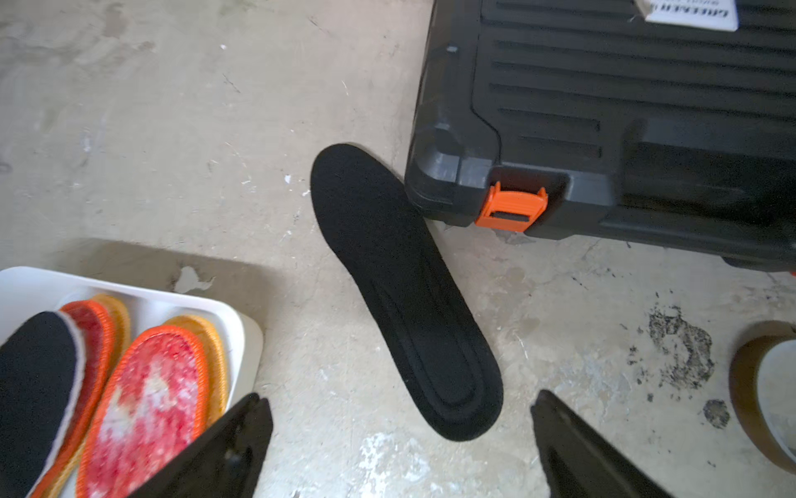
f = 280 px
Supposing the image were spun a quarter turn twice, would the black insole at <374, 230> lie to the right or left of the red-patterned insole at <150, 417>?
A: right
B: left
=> B: left
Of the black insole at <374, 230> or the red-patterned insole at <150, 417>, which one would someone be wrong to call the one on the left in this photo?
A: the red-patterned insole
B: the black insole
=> B: the black insole
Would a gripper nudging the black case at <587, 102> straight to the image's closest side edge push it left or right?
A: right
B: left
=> A: right
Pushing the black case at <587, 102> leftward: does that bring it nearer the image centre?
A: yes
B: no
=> A: yes
